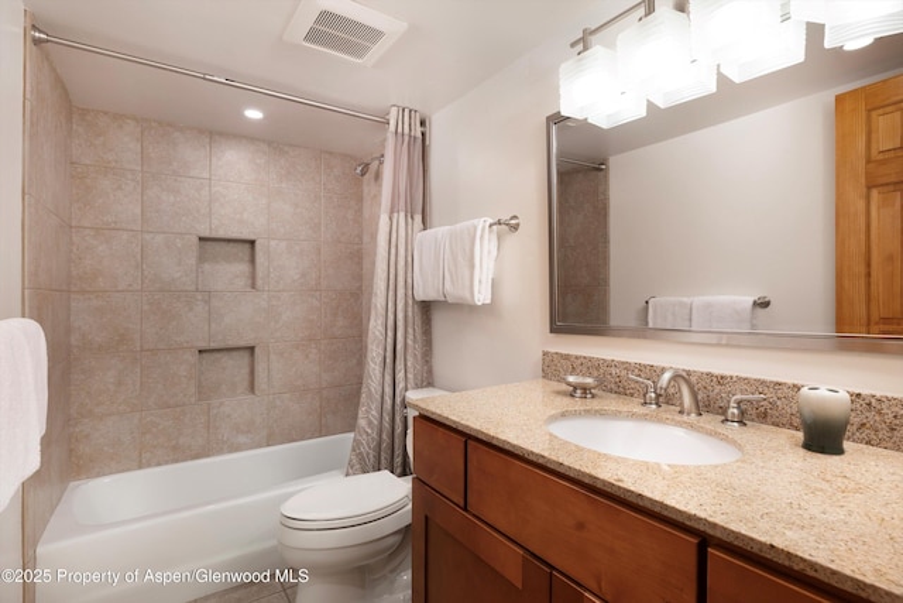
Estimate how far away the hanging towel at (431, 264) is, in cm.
198.6
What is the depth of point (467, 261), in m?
1.765
